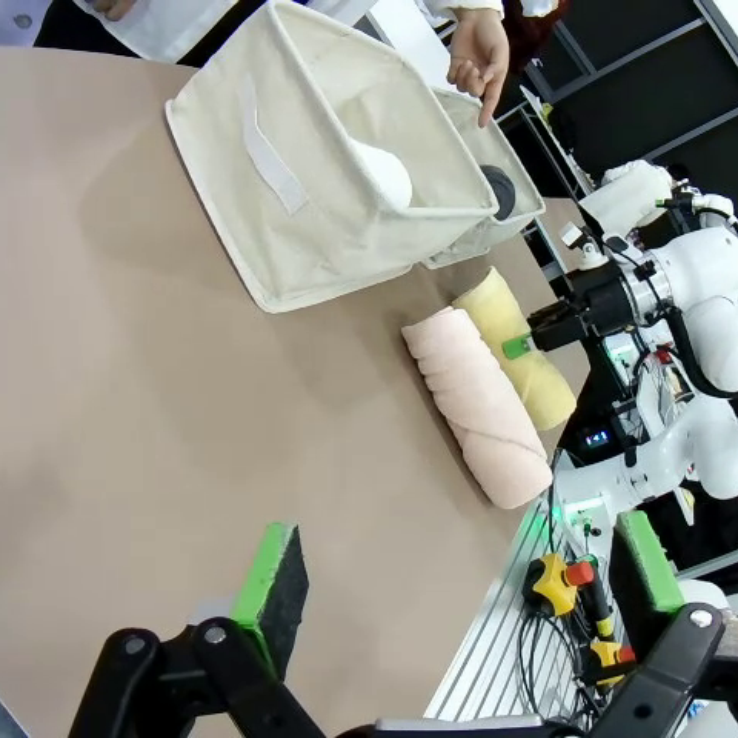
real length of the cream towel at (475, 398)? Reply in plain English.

Lengthwise, the cream towel at (475, 398) comes in at around 0.208 meters.

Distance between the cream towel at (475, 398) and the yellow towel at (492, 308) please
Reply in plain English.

distance from the cream towel at (475, 398) to the yellow towel at (492, 308) is roughly 0.188 meters

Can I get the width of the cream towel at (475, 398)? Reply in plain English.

The cream towel at (475, 398) has a width of 0.076 meters.

